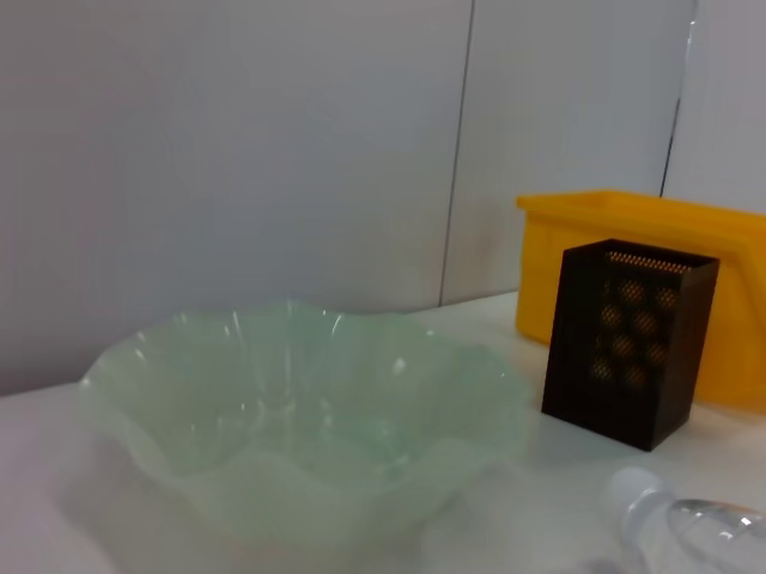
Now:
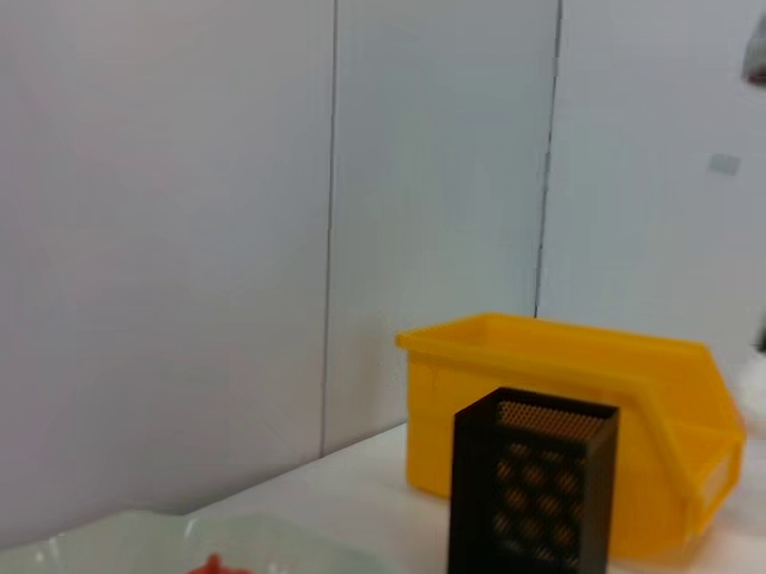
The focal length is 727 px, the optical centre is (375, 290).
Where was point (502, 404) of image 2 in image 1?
[610, 254]
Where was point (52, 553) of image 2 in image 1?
[235, 327]
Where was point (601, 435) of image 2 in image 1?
[698, 274]
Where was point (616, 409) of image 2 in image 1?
[716, 260]
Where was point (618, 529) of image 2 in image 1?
[706, 375]
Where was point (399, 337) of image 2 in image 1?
[519, 200]
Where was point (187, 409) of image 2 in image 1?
[331, 245]
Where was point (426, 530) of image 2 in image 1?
[529, 365]
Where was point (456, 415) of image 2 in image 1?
[565, 251]
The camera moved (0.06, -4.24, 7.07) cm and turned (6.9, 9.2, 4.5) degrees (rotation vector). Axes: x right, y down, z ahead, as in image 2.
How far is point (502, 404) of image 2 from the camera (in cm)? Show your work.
In image 1: (610, 254)
Lens distortion: small
Without the rotation = (610, 254) rotated by (-6.9, -9.2, -4.5) degrees = (486, 328)
Disparity in y = 328 - 404 = -76 px
Pixels from centre = 328 - 290 = 38 px
Depth = (focal length × move down - pixels from centre × move ahead) / disparity = (727 × (-4.24) - 38 × 7.07) / (-76) = (-3082.48 - 268.66) / (-76) = -3351.14 / (-76) = 44.1 cm
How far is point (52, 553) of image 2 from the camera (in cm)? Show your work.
In image 1: (235, 327)
Lens distortion: small
Without the rotation = (235, 327) rotated by (-6.9, -9.2, -4.5) degrees = (113, 436)
Disparity in y = 436 - 553 = -117 px
Pixels from centre = 436 - 290 = 146 px
Depth = (focal length × move down - pixels from centre × move ahead) / disparity = (727 × (-4.24) - 146 × 7.07) / (-117) = (-3082.48 - 1032.22) / (-117) = -4114.7 / (-117) = 35.2 cm
